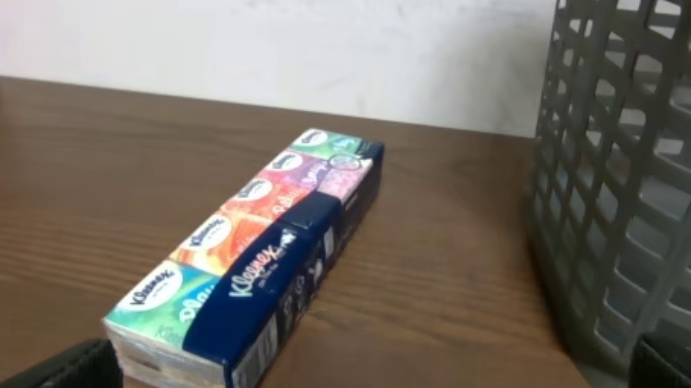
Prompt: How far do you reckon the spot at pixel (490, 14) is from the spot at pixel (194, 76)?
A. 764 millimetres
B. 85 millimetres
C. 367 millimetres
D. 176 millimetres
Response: C.

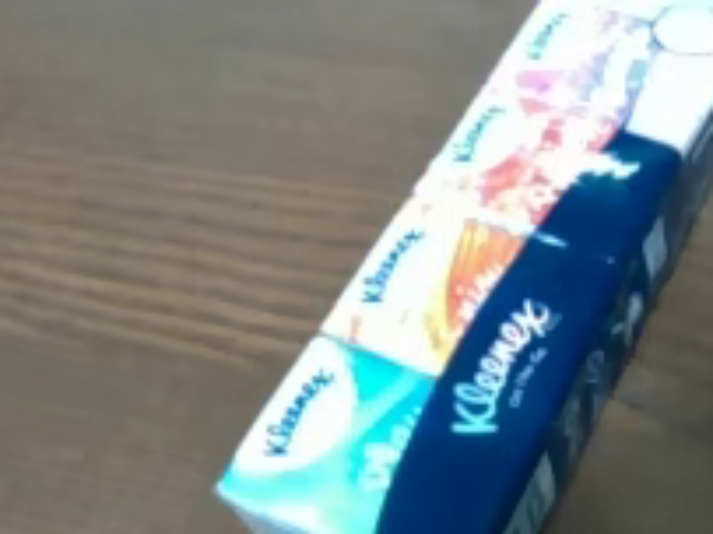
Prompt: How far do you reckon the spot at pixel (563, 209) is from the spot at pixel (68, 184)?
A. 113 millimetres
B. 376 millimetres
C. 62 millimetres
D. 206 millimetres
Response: D.

